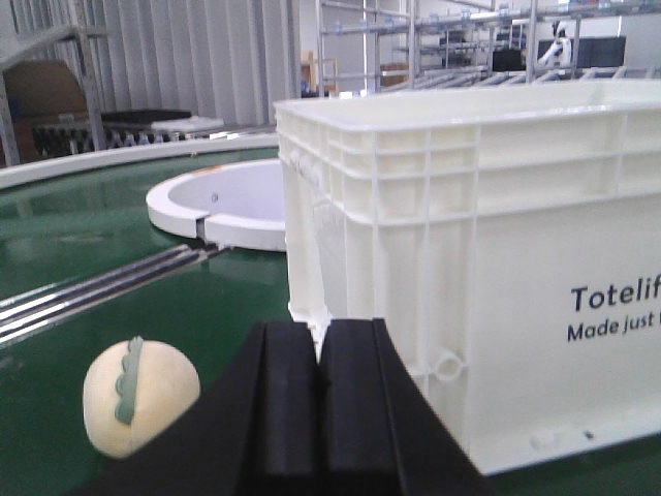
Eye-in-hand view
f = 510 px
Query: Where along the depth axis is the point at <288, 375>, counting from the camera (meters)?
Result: 0.094m
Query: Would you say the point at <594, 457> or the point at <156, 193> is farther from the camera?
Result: the point at <156, 193>
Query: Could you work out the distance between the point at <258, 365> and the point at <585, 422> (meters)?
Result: 0.331m
